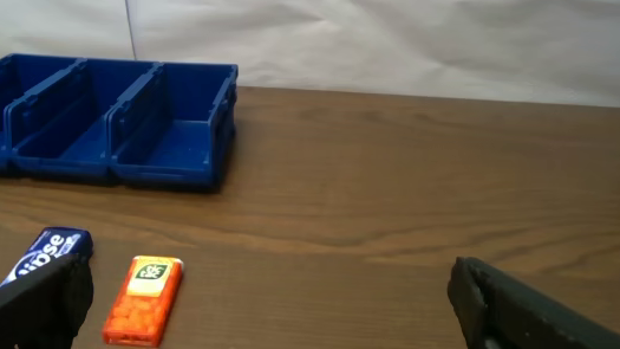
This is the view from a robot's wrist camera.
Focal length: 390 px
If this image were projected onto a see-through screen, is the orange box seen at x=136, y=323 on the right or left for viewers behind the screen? right
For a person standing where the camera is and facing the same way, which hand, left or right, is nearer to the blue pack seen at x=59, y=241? left
